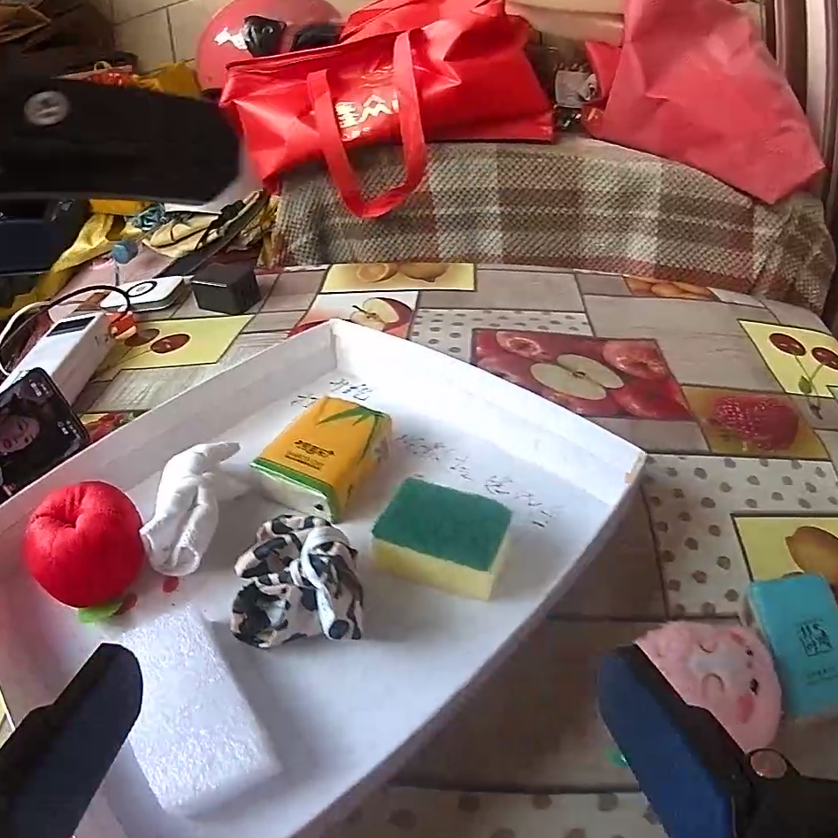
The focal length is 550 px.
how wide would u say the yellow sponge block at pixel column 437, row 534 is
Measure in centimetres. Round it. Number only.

6

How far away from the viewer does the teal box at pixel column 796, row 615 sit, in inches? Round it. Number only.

7

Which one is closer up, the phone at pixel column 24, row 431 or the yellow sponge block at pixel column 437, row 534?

yellow sponge block

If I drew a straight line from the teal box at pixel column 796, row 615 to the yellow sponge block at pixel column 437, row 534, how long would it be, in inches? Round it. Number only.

7

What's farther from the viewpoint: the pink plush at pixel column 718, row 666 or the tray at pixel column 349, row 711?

tray

